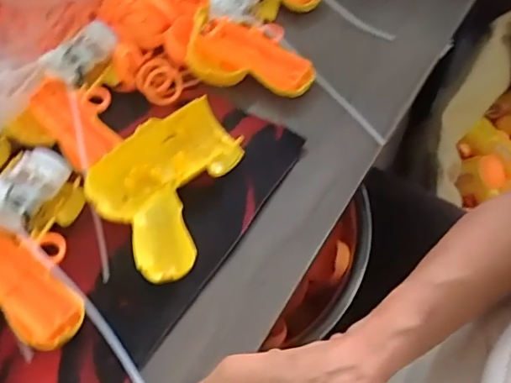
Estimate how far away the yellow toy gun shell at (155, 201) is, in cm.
41.1
